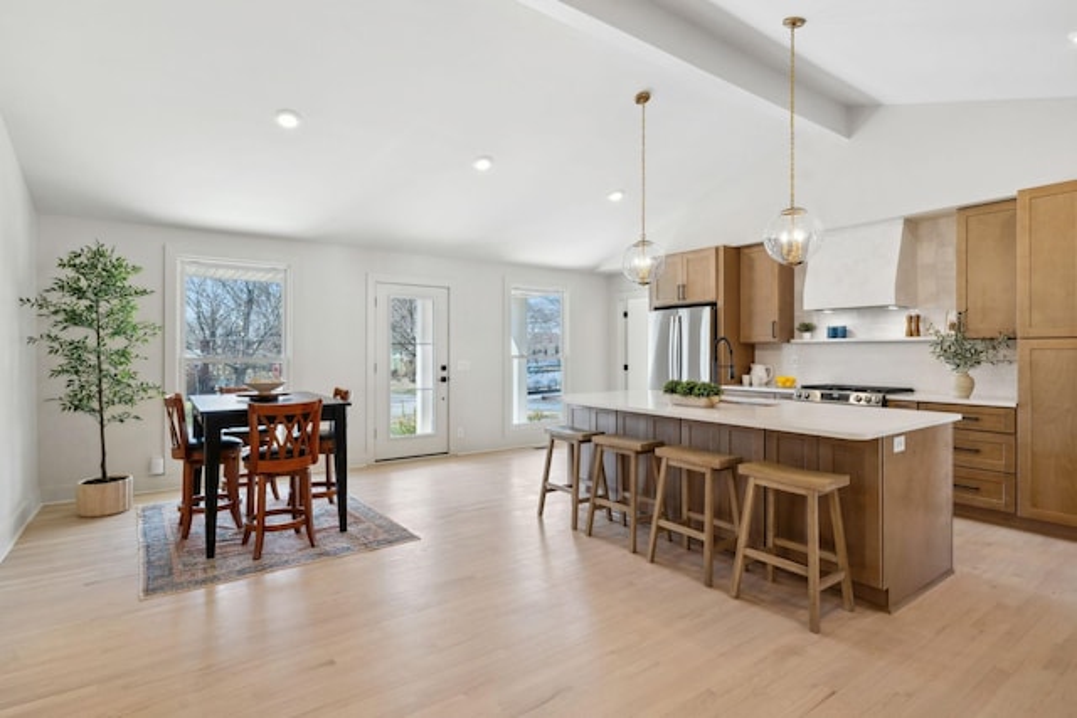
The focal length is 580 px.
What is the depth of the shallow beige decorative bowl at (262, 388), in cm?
410.9
